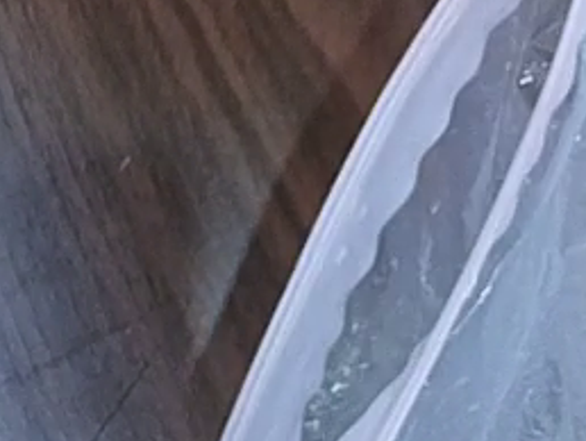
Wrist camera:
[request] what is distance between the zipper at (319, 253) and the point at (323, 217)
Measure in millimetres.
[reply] Estimated: 7 millimetres.
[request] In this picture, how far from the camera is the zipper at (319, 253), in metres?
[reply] Approximately 0.153 metres.
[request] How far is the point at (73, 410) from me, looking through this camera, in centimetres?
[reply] It's roughly 14.4 centimetres from the lens.
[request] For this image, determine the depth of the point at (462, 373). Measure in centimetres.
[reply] Somewhere near 15.0 centimetres.
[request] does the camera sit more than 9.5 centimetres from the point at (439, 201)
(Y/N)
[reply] Y.
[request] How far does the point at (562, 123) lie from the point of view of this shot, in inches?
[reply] Estimated at 6.3 inches.
